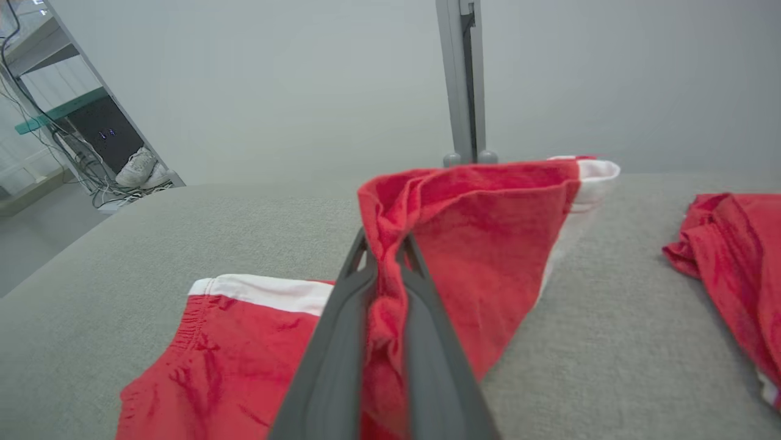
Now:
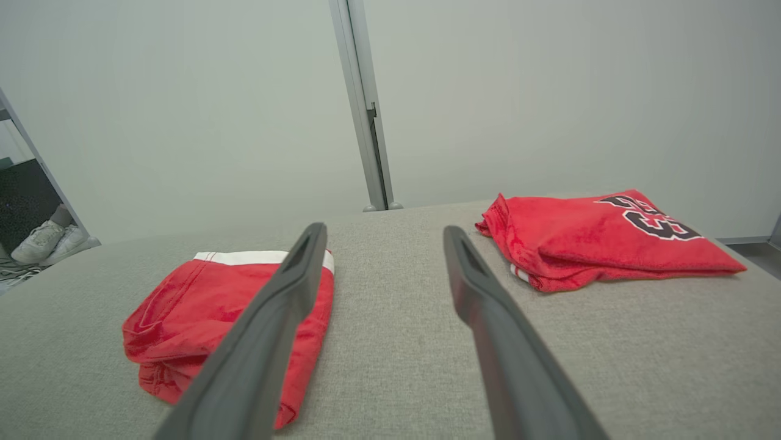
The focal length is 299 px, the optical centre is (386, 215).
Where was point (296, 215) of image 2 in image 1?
[362, 158]
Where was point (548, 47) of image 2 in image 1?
out of view
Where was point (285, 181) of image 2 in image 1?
[349, 117]
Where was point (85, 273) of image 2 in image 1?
[132, 234]
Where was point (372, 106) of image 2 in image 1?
[469, 10]
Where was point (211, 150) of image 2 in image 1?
[265, 77]
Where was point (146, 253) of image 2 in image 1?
[190, 215]
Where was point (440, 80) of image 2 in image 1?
out of view
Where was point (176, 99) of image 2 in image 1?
[220, 13]
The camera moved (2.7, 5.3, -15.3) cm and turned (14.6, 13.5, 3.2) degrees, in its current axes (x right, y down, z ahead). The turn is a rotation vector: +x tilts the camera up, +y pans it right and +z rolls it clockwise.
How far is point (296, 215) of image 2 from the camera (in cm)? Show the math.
Match in image 1: (362, 158)
Lens distortion: small
Without the rotation = (362, 158) rotated by (-14.6, -13.5, -3.2) degrees = (288, 238)
Disparity in y = 238 - 215 = 23 px
Pixels from centre = 238 - 215 = 23 px
Depth = (focal length * move down - pixels from centre * move ahead) / disparity = (299 * 5.3 - 23 * (-15.3)) / 23 = (1584.7 - (-351.9)) / 23 = 1936.6 / 23 = 84.2 cm
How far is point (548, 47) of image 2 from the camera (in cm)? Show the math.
Match in image 1: out of view, so can't triangulate
Depth ≈ 59.4 cm
